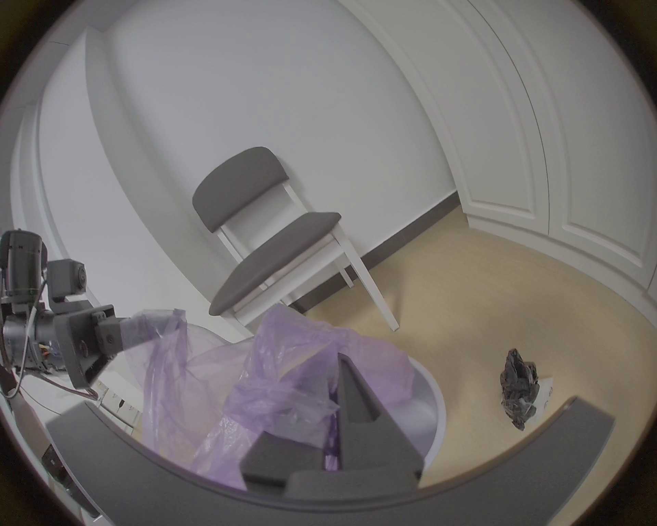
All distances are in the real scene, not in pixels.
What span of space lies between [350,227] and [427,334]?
0.560 metres

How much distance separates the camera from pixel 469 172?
0.509 m

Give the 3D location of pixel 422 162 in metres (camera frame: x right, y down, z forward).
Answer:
(0.483, -0.517, 0.764)

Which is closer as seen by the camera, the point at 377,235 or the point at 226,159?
the point at 226,159

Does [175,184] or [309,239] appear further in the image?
[175,184]

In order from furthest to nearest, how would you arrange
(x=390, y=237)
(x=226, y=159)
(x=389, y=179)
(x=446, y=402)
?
(x=390, y=237), (x=389, y=179), (x=226, y=159), (x=446, y=402)

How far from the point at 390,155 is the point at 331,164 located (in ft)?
0.966

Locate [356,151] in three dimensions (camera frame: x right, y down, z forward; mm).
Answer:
(125, -496, 703)

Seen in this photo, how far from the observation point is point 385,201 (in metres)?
0.810

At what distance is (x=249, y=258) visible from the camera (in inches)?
23.29

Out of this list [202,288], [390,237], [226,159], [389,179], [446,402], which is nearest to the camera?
[446,402]

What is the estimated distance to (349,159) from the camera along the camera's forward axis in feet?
2.335

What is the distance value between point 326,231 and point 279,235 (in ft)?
0.911

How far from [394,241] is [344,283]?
34.2 centimetres

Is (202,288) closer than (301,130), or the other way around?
(202,288)

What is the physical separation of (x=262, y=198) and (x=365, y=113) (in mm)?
601

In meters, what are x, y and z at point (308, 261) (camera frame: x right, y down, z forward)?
(-0.045, -0.005, 0.409)

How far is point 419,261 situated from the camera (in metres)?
0.755

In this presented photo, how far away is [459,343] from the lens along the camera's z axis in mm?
392

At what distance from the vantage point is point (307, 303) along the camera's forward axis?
930 millimetres

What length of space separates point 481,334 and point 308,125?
958 mm

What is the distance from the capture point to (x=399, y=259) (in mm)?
849

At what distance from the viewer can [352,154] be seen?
704mm
